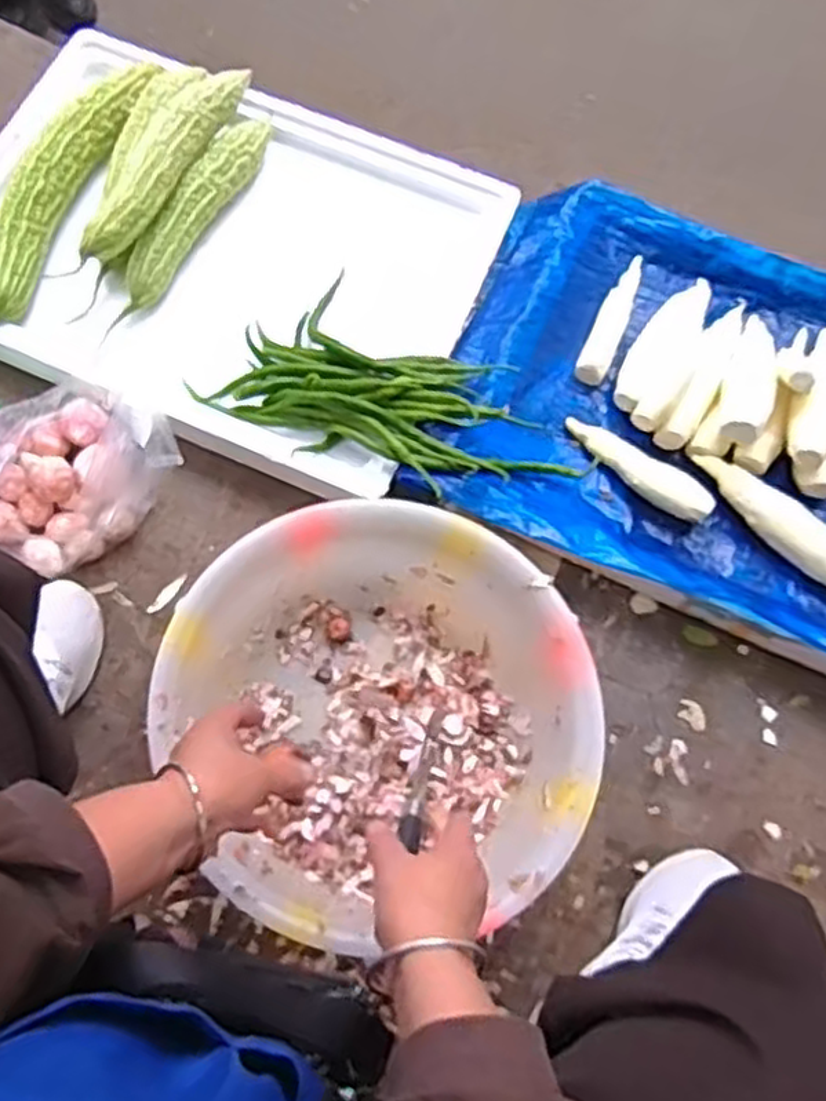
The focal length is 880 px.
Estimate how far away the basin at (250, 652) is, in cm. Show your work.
Endpoints: (144, 729), (605, 729)
Real size ≈ 42.1 cm
Apparent size = 605 - 144 = 461 px
Depth = focal length · real size / apparent size = 880 · 42.1 / 461 = 80.4 cm
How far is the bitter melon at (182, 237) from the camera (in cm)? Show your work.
Endpoints: (269, 122), (104, 336)
Real size ≈ 30.8 cm
Apparent size = √((269 - 104)² + (336 - 122)²) = 270 px
Depth = focal length · real size / apparent size = 880 · 30.8 / 270 = 100.4 cm
